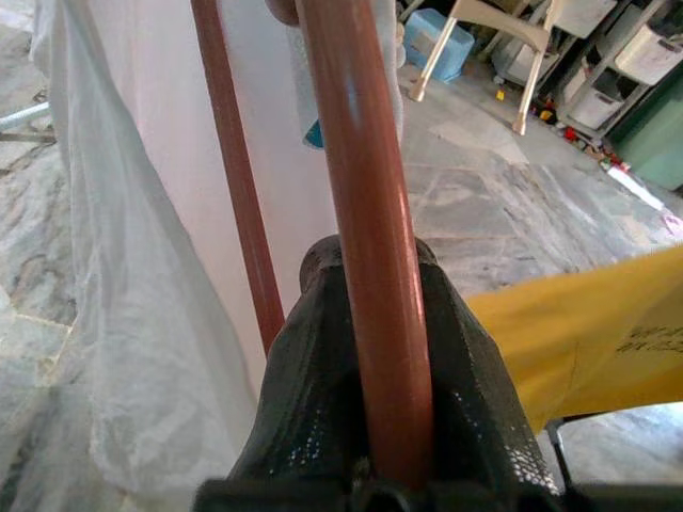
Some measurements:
What's the camera's distance to the spot at pixel <606, 465>? Don't use digits.
One hundred two centimetres
I want to know how far the spot at pixel <655, 430> is from the camera. Don't use digits.
One hundred fourteen centimetres
what is distance between the spot at pixel <606, 465> and the spot at pixel <655, 430>
Don't use digits.
Twenty-four centimetres
Pick the farther one: the spot at pixel <634, 434> or the spot at pixel <426, 417>.
The spot at pixel <634, 434>
What depth does the camera see the spot at pixel <623, 467> at? Don't use digits.
One hundred three centimetres
how far is it the spot at pixel <612, 450> to the spot at pixel <426, 417>
Don't use digits.
One hundred twenty-seven centimetres
Is the spot at pixel <489, 283> in excess of 200 centimetres from the lens? Answer yes or no.
No
